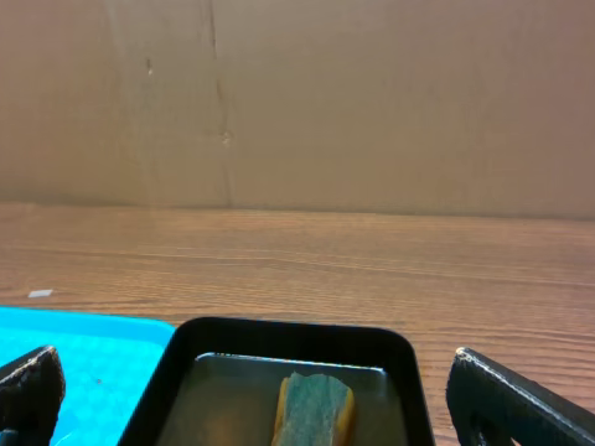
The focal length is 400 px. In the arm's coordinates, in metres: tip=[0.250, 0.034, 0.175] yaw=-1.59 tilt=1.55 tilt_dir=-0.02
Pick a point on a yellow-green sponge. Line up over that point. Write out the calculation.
Yellow-green sponge: at (315, 403)
Going straight down, the gripper lands: below the image
Gap right in the image ≈ 0.032 m
Gap up in the image ≈ 0.116 m
Image right, in the arm's axes = (cos(yaw), sin(yaw)) = (cos(-1.59), sin(-1.59)) = (-0.019, -1.000)
Image up, in the arm's axes = (-sin(yaw), cos(yaw)) = (1.000, -0.019)
Move = gap right · image right + gap up · image up = 0.032 · (-0.019, -1.000) + 0.116 · (1.000, -0.019) = (0.115, -0.034) m
New position = tip + move = (0.250, 0.034) + (0.115, -0.034) = (0.365, 0.000) m
Length of the move = √(0.115² + (-0.034)²) = 0.120 m
Lined up before the move (within 0.02 m)? 0.120 ≥ 0.02, so no
